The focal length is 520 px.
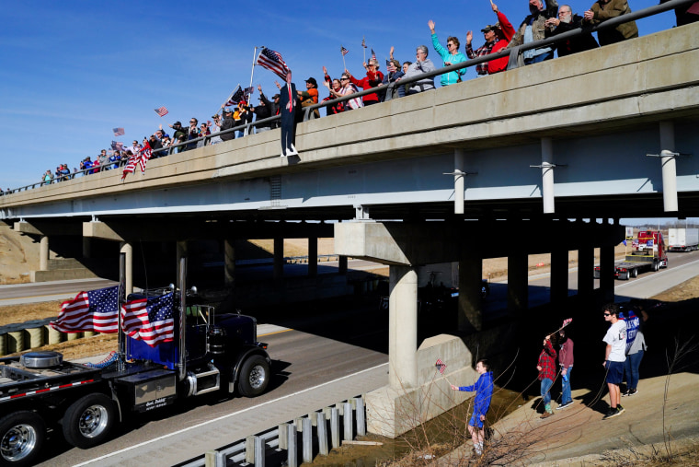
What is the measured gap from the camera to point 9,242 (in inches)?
1994

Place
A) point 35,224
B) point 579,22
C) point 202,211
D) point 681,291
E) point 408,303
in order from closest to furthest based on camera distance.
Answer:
point 579,22, point 408,303, point 202,211, point 681,291, point 35,224

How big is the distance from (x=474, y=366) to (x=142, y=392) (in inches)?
356

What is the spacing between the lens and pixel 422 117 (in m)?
10.2

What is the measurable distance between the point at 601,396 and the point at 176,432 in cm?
933

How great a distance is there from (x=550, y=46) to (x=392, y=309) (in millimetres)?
6663

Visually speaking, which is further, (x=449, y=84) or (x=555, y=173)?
(x=449, y=84)

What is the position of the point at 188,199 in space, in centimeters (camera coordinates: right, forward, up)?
(-623, 2008, 131)

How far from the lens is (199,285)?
38719mm

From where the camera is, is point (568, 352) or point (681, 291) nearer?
point (568, 352)

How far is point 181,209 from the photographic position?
20.6 metres

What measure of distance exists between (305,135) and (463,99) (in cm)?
461

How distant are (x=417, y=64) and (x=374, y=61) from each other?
2.03m

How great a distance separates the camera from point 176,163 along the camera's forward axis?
19000mm

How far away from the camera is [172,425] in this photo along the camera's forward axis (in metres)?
11.8

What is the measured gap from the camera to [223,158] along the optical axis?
53.0 ft

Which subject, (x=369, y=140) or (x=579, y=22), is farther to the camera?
(x=369, y=140)

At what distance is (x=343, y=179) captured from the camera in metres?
13.1

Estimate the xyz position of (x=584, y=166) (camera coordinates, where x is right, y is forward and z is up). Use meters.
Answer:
(3.84, 8.49, 1.10)

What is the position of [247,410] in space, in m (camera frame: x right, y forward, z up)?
(-2.48, 12.68, -4.30)

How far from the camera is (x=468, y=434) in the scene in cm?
1049

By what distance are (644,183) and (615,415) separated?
4297mm

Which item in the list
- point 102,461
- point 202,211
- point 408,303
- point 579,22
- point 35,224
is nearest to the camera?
point 579,22
